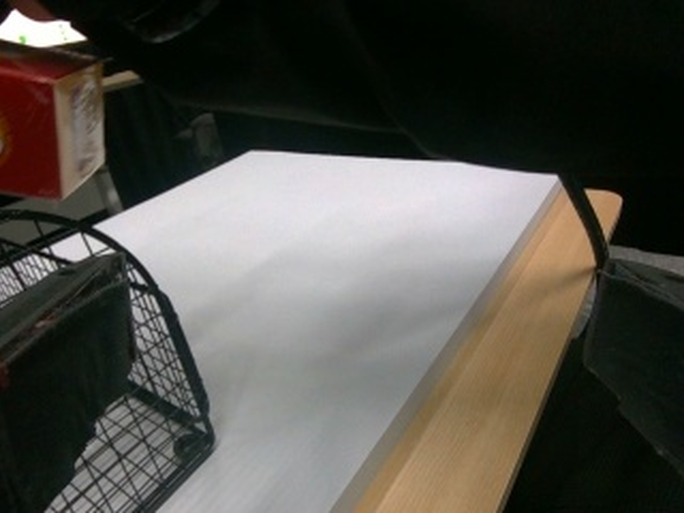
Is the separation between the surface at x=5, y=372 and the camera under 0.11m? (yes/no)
Yes
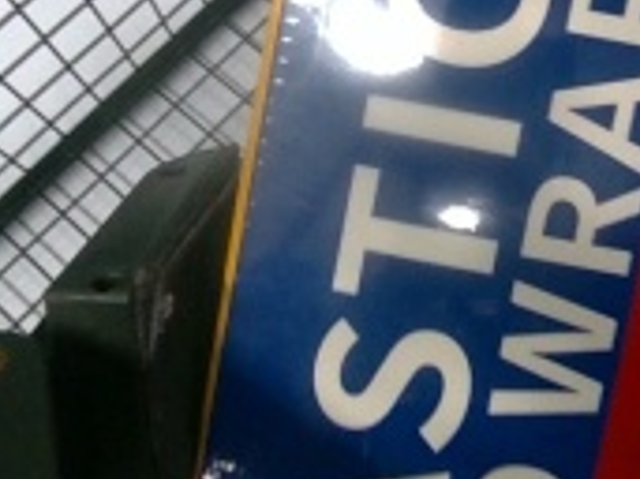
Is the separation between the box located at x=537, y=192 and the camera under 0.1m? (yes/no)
Yes
